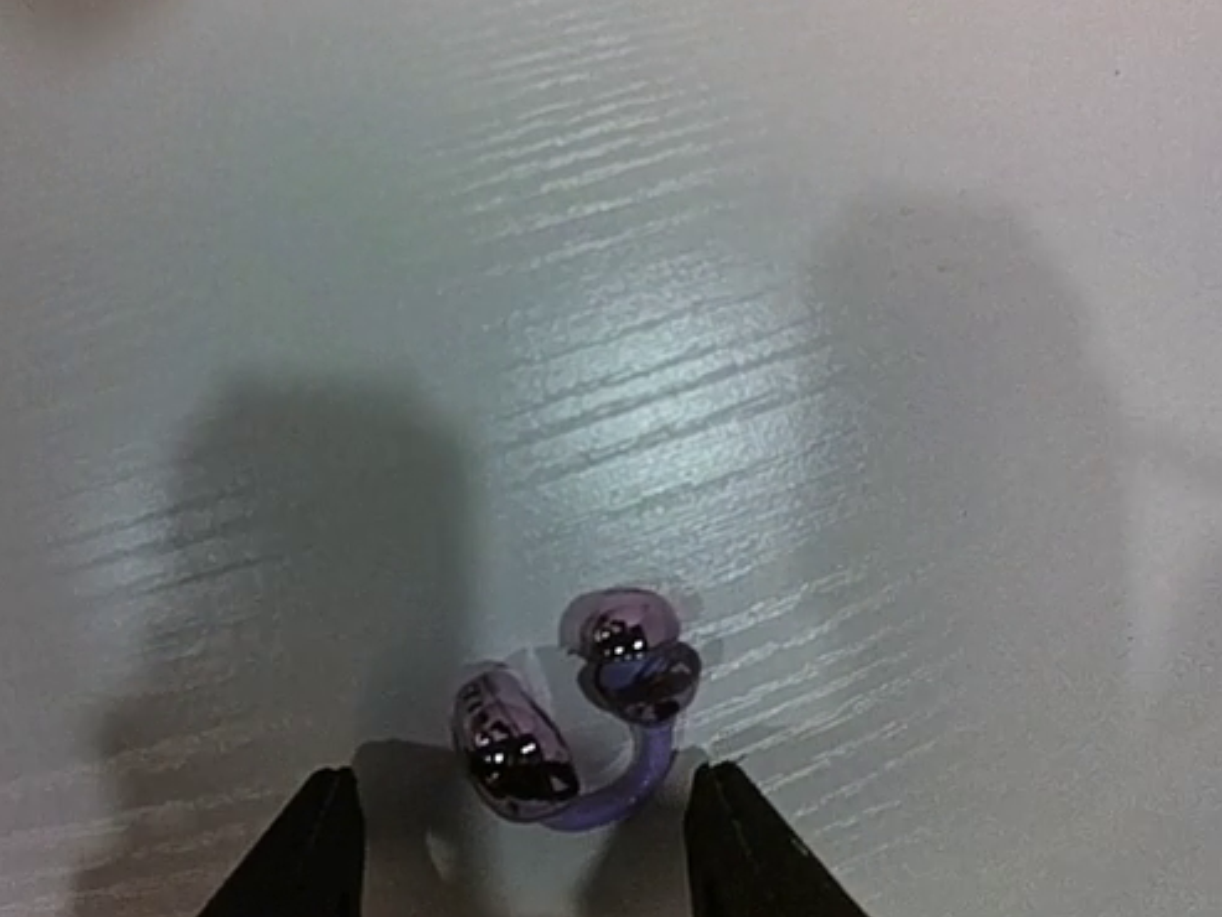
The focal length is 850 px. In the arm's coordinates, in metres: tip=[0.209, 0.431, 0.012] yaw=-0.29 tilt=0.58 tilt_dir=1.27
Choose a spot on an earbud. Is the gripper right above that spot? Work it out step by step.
Earbud: pixel (640, 672)
Going straight down, the gripper lands at: (524, 807)
Offset right in the picture ≈ 0.014 m
Offset up in the picture ≈ 0.017 m
Picture right, in the arm's axes = (cos(yaw), sin(yaw)) = (cos(-0.29), sin(-0.29)) = (0.958, -0.286)
Picture up, in the arm's axes = (-sin(yaw), cos(yaw)) = (0.286, 0.958)
Move = offset right × picture right + offset up × picture up = 0.014 × (0.958, -0.286) + 0.017 × (0.286, 0.958) = (0.018, 0.012) m
New position = tip + move = (0.209, 0.431) + (0.018, 0.012) = (0.227, 0.443) m
Distance to move = √(0.018² + 0.012²) = 0.022 m
Lined up (within 0.02 m)? 0.022 ≥ 0.02, so no
